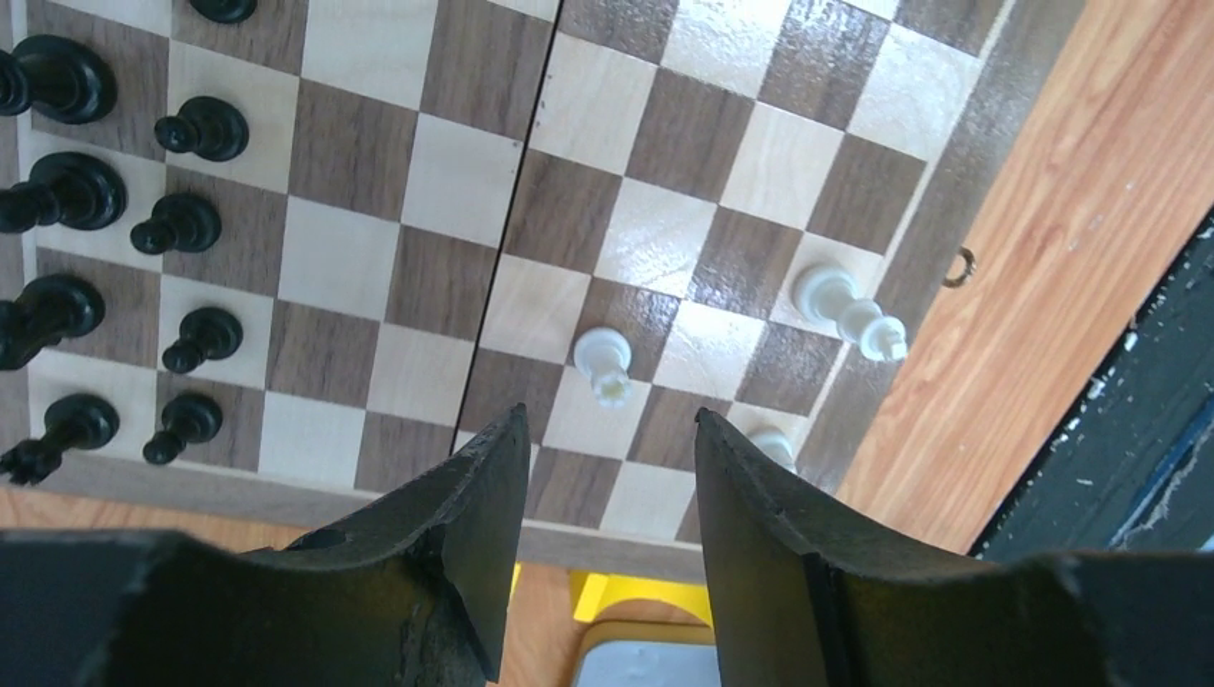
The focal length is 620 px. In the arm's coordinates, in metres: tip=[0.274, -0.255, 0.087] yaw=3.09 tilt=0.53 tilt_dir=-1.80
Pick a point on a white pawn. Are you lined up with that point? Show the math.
White pawn: at (600, 349)
Going straight down, the gripper lands at: (597, 348)
Offset right in the image ≈ 0.002 m
Offset up in the image ≈ -0.001 m
Image right, in the arm's axes = (cos(yaw), sin(yaw)) = (cos(3.09), sin(3.09)) = (-0.999, 0.052)
Image up, in the arm's axes = (-sin(yaw), cos(yaw)) = (-0.052, -0.999)
Move = offset right · image right + offset up · image up = 0.002 · (-0.999, 0.052) + (-0.001) · (-0.052, -0.999) = (-0.002, 0.001) m
Target = tip + move = (0.274, -0.255) + (-0.002, 0.001) = (0.272, -0.254) m
Length of the move = √((-0.002)² + 0.001²) = 0.002 m
Lined up (within 0.02 m)? 0.002 < 0.02, so yes
